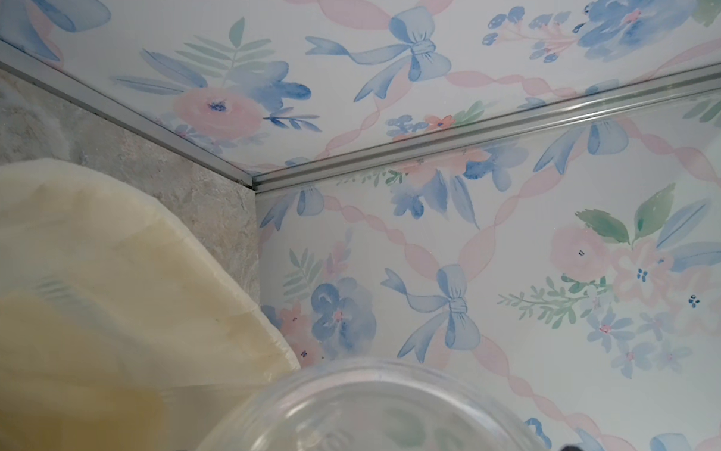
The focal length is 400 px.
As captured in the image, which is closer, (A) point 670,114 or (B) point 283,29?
(B) point 283,29

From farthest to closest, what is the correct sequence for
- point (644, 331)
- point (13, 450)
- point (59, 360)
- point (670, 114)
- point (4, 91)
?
point (670, 114) → point (644, 331) → point (4, 91) → point (13, 450) → point (59, 360)

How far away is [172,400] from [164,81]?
0.401 m

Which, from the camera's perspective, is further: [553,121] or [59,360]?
[553,121]

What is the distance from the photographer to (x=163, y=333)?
23.0 cm

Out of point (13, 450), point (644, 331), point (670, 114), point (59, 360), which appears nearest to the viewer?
point (59, 360)

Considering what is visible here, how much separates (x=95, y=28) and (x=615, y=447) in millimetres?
840

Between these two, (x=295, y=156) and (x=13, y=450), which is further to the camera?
(x=295, y=156)

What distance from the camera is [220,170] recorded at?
0.736 metres

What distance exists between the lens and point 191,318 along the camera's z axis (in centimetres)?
21.9

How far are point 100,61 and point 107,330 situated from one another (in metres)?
0.376

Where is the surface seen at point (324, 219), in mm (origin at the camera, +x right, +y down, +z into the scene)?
(-71, -9, 804)

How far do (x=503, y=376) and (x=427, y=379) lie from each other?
2.017ft

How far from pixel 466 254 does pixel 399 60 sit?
13.06 inches

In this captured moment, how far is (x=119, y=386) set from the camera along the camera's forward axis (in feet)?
0.864

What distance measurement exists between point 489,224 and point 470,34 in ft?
1.022

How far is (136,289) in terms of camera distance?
0.660 ft

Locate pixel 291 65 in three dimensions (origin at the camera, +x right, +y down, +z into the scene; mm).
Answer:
(-87, -190, 524)

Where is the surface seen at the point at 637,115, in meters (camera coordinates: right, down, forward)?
(0.459, -0.170, 0.650)

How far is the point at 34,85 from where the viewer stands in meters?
0.446

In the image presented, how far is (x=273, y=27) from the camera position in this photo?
1.498 feet

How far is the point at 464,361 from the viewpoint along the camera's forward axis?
0.667m

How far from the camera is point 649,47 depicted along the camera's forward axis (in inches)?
21.77
